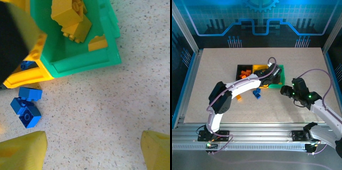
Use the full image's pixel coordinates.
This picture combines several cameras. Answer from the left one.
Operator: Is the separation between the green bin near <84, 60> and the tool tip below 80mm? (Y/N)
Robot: N
